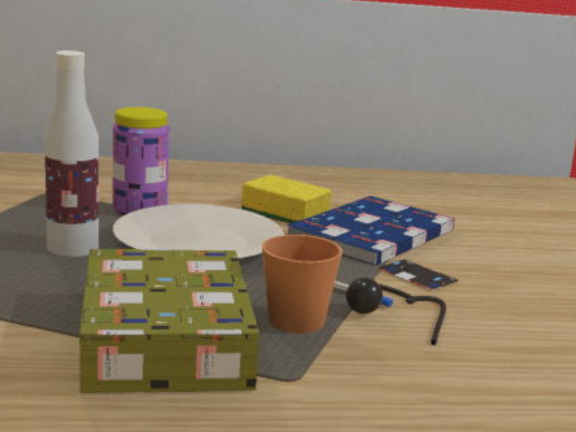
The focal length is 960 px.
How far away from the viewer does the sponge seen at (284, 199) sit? approximately 131 cm
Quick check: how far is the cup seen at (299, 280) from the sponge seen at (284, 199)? approximately 37 cm
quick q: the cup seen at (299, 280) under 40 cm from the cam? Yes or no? no
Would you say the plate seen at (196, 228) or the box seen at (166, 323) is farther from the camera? the plate
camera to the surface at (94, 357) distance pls approximately 82 cm
